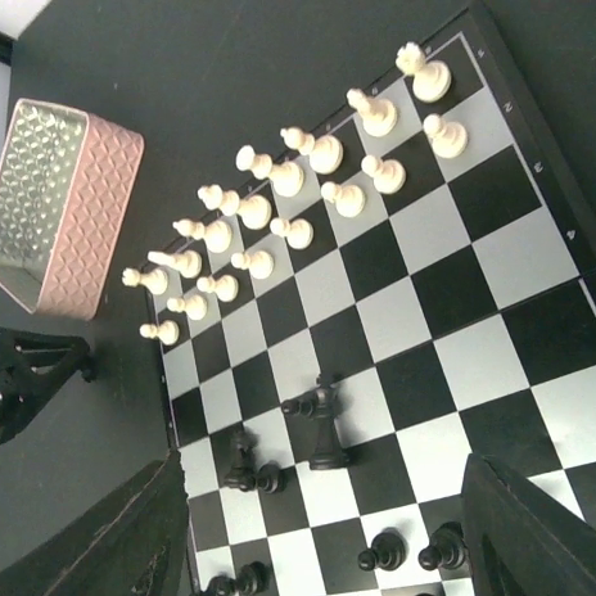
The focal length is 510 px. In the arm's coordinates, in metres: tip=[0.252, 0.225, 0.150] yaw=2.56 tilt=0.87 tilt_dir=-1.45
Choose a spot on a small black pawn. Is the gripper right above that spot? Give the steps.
Small black pawn: at (445, 552)
Where the gripper would land: (522, 439)
Offset right in the picture ≈ -0.032 m
Offset up in the picture ≈ -0.045 m
Picture right, in the arm's axes = (cos(yaw), sin(yaw)) = (cos(2.56), sin(2.56)) = (-0.836, 0.549)
Picture up, in the arm's axes = (-sin(yaw), cos(yaw)) = (-0.549, -0.836)
Move = offset right · picture right + offset up · picture up = -0.032 · (-0.836, 0.549) + (-0.045) · (-0.549, -0.836) = (0.051, 0.020) m
Target = tip + move = (0.252, 0.225) + (0.051, 0.020) = (0.303, 0.245) m
Distance to move = √(0.051² + 0.020²) = 0.055 m
Lined up (within 0.02 m)? 0.055 ≥ 0.02, so no
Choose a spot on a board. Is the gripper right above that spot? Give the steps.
Board: at (470, 308)
Where the gripper would land: (522, 439)
Offset right in the picture ≈ -0.018 m
Offset up in the picture ≈ 0.053 m
Picture right, in the arm's axes = (cos(yaw), sin(yaw)) = (cos(2.56), sin(2.56)) = (-0.836, 0.549)
Picture up, in the arm's axes = (-sin(yaw), cos(yaw)) = (-0.549, -0.836)
Move = offset right · picture right + offset up · picture up = -0.018 · (-0.836, 0.549) + 0.053 · (-0.549, -0.836) = (-0.014, -0.054) m
Target = tip + move = (0.252, 0.225) + (-0.014, -0.054) = (0.238, 0.171) m
Distance to move = √((-0.014)² + (-0.054)²) = 0.056 m
Lined up (within 0.02 m)? 0.056 ≥ 0.02, so no
